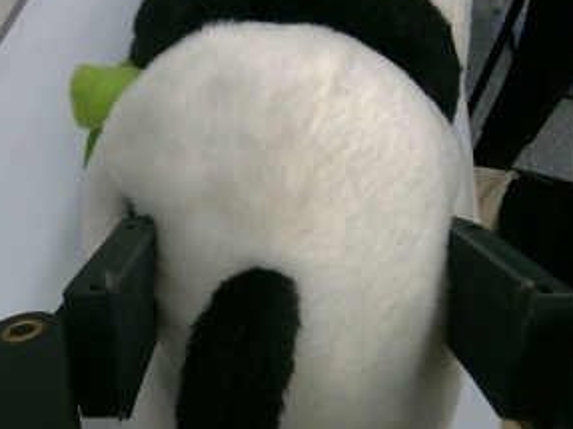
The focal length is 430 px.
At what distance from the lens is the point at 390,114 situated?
0.283ft

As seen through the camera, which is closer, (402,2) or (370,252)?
(370,252)

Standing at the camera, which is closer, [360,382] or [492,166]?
[360,382]

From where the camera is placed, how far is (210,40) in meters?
0.090

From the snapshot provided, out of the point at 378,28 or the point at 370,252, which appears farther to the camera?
the point at 378,28

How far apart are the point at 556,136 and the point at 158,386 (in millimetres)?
1421

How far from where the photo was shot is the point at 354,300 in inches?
3.18

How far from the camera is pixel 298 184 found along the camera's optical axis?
80mm

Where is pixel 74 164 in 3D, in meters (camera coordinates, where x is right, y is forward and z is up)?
(-0.116, 0.229, 0.027)

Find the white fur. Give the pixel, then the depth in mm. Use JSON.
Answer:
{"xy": [284, 164], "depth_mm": 80}

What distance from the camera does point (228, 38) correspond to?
0.293ft

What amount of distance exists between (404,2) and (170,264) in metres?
0.098

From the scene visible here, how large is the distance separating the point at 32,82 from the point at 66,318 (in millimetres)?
236

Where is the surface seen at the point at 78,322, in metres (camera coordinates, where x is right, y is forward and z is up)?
(-0.033, 0.067, -0.017)

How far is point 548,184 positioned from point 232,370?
1.461 feet

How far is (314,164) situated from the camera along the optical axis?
0.081 metres

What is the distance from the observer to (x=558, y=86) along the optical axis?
457mm

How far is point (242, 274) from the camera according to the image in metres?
0.080
